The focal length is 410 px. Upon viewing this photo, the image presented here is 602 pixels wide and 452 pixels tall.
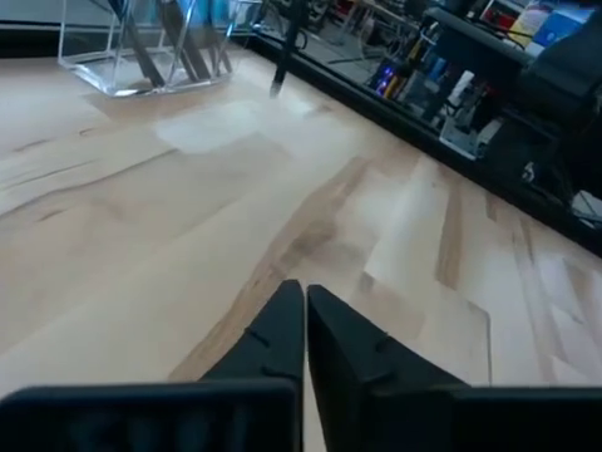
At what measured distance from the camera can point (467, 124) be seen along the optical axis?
2.028 feet

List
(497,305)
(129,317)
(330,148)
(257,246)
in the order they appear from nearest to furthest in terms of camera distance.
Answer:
(129,317) → (257,246) → (497,305) → (330,148)

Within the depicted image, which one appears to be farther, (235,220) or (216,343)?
(235,220)

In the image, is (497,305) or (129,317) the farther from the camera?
(497,305)

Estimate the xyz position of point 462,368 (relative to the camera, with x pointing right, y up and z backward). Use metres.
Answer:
(0.086, -0.076, -0.222)

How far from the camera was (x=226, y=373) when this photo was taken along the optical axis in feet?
0.197

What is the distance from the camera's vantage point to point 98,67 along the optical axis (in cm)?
29.3

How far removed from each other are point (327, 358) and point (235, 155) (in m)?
0.233

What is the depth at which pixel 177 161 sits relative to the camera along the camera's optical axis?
0.253 metres

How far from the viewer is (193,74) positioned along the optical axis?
0.347 m

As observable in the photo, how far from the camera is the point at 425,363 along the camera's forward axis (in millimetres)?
67

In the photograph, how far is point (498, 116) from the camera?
515 mm

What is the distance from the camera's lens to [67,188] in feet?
0.624

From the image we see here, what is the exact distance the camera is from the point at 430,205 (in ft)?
1.270

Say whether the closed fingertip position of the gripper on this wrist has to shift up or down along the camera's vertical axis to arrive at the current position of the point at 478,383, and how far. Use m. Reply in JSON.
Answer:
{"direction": "down", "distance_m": 0.062}

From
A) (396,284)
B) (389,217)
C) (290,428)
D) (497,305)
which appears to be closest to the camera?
(290,428)

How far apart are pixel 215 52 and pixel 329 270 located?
0.812 feet

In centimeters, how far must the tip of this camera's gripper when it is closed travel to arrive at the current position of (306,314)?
2.1

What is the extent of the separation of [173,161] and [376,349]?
213mm

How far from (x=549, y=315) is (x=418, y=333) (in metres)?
0.153

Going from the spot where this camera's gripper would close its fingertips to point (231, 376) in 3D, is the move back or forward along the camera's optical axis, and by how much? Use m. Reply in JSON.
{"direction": "back", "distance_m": 0.051}

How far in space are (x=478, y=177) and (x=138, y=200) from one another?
425 mm

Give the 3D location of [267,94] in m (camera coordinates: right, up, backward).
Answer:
(-0.036, 0.140, -0.432)

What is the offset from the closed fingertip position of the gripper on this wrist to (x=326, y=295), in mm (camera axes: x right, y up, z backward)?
(4, 4, 13)

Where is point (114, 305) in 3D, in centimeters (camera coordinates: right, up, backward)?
(-7.3, -3.1, -15.4)

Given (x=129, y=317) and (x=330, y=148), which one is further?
(x=330, y=148)

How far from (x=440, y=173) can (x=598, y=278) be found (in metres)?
0.189
